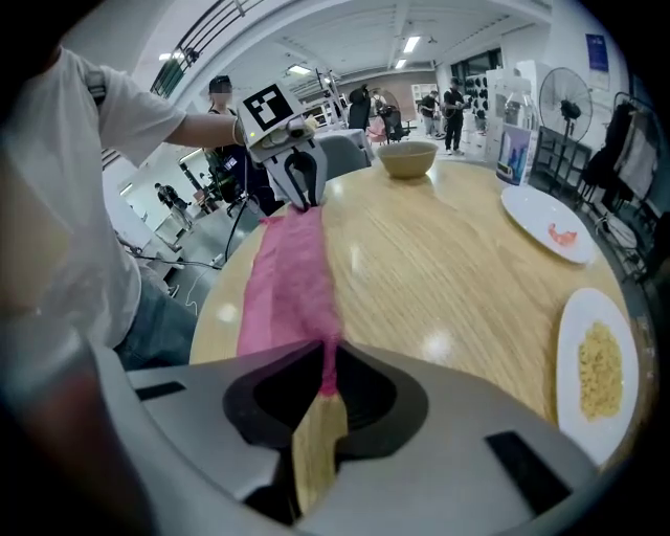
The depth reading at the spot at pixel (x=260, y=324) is 14.6 cm.
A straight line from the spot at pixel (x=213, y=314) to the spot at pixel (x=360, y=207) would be 26.3 cm long.
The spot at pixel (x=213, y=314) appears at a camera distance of 17.8 cm.
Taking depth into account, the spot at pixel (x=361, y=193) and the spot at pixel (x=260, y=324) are 25.6 cm apart.
